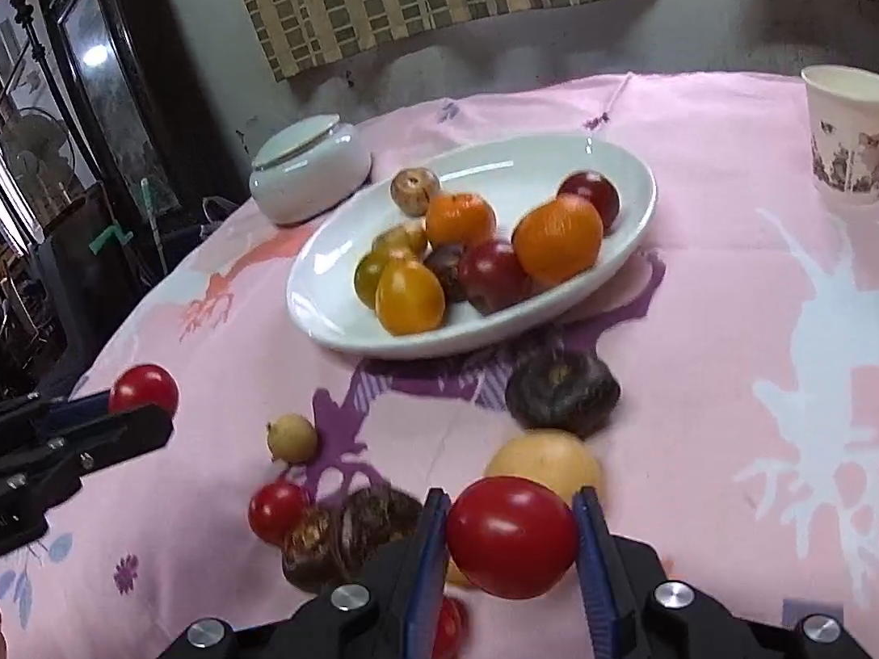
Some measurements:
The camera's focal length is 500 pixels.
Setting something down next to the paper cup but not between the paper cup and the red cherry tomato @ (509, 533), which side of the paper cup should it go, right or left?
Options: right | left
=> right
Would the red cherry tomato @ (509, 533) lead if the red cherry tomato @ (509, 533) and the paper cup got reeled in toward the camera together?
Options: yes | no
=> yes
A tight bounding box around the large yellow fruit @ (553, 460) must grow to also include the paper cup. Which side edge has to be pushed outward, the left or right one?
Options: left | right
=> right
Would the paper cup lead if the red cherry tomato @ (509, 533) and the paper cup got reeled in toward the camera together?
Options: yes | no
=> no
